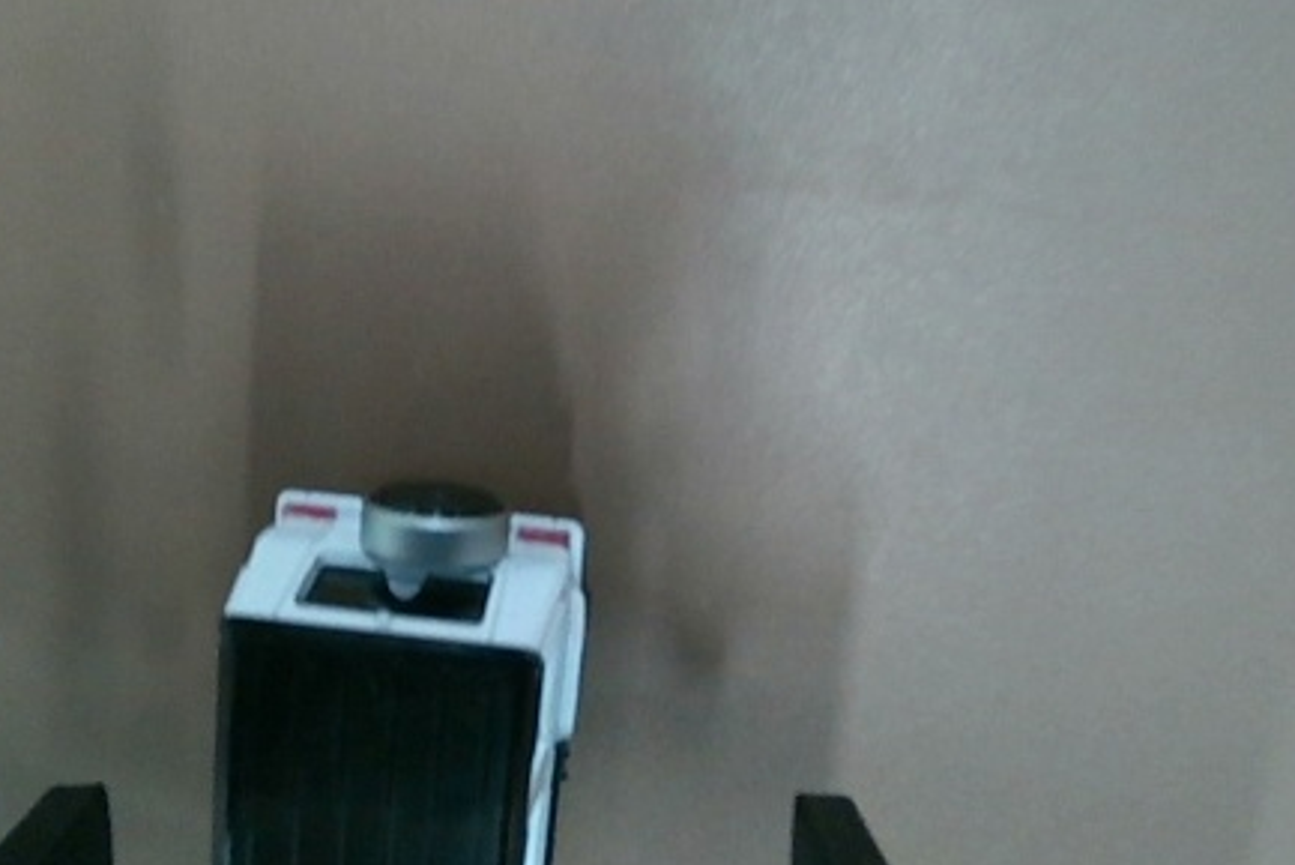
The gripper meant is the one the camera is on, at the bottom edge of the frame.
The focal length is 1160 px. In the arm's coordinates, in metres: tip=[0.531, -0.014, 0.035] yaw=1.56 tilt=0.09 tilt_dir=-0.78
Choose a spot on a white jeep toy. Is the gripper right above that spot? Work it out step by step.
White jeep toy: at (393, 833)
Where the gripper would land: (463, 824)
Gap right in the image ≈ -0.008 m
Gap up in the image ≈ 0.004 m
Image right, in the arm's axes = (cos(yaw), sin(yaw)) = (cos(1.56), sin(1.56)) = (0.011, 1.000)
Image up, in the arm's axes = (-sin(yaw), cos(yaw)) = (-1.000, 0.011)
Move = gap right × image right + gap up × image up = -0.008 × (0.011, 1.000) + 0.004 × (-1.000, 0.011) = (-0.004, -0.008) m
New position = tip + move = (0.531, -0.014) + (-0.004, -0.008) = (0.527, -0.022) m
Distance to move = √((-0.004)² + (-0.008)²) = 0.009 m
Lined up (within 0.02 m)? 0.009 < 0.02, so yes
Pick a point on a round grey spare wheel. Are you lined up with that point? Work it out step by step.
Round grey spare wheel: at (438, 528)
Where the gripper would land: (463, 824)
Gap right in the image ≈ -0.003 m
Gap up in the image ≈ 0.042 m
Image right, in the arm's axes = (cos(yaw), sin(yaw)) = (cos(1.56), sin(1.56)) = (0.011, 1.000)
Image up, in the arm's axes = (-sin(yaw), cos(yaw)) = (-1.000, 0.011)
Move = gap right × image right + gap up × image up = -0.003 × (0.011, 1.000) + 0.042 × (-1.000, 0.011) = (-0.042, -0.003) m
New position = tip + move = (0.531, -0.014) + (-0.042, -0.003) = (0.489, -0.017) m
Distance to move = √((-0.042)² + (-0.003)²) = 0.042 m
Lined up (within 0.02 m)? 0.042 ≥ 0.02, so no
